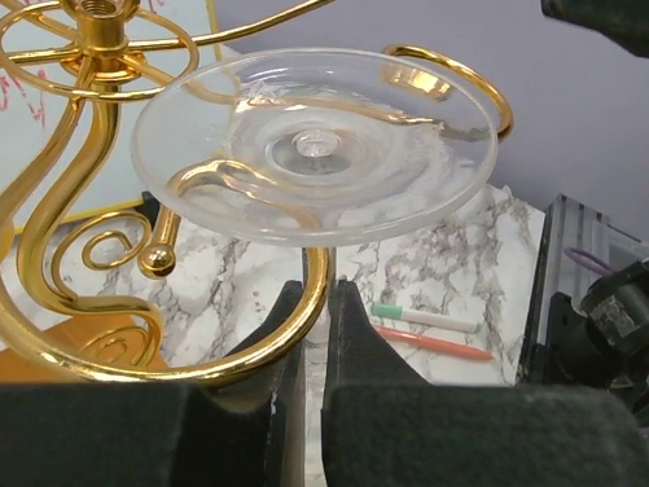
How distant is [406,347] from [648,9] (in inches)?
15.83

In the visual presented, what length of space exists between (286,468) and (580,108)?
718 millimetres

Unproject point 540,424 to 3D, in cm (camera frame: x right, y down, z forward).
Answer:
(1.4, 1.2, 3.2)

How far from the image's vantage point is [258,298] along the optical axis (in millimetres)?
499

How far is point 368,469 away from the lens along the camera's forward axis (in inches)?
1.21

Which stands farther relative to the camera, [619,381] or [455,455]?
[619,381]

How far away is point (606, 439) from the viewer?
0.102 ft

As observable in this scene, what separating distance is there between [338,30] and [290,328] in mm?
710

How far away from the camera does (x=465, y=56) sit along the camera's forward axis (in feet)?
2.236

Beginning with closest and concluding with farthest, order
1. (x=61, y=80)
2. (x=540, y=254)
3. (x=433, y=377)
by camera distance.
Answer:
(x=61, y=80) < (x=433, y=377) < (x=540, y=254)

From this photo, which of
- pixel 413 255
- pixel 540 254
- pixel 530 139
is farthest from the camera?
pixel 530 139

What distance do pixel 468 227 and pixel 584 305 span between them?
205 millimetres

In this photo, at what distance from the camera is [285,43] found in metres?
0.781

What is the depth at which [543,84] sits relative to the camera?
66.4 cm

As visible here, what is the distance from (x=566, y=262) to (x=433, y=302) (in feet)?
0.770

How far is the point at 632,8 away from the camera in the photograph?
0.144 metres

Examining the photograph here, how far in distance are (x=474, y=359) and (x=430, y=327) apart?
5.5 cm

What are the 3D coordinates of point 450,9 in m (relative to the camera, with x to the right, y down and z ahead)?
(0.166, -0.309, 0.651)

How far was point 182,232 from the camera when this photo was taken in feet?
1.721

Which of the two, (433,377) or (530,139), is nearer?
(433,377)

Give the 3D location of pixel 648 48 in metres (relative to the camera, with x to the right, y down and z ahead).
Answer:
(0.107, -0.064, 0.159)

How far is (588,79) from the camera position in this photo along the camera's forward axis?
636mm
